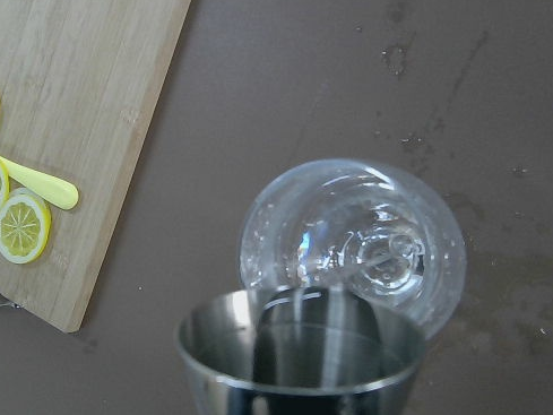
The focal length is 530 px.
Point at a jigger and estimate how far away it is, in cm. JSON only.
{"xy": [301, 374], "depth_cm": 19.7}
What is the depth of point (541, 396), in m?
0.304
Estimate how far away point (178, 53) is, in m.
0.424
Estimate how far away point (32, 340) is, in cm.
46.4
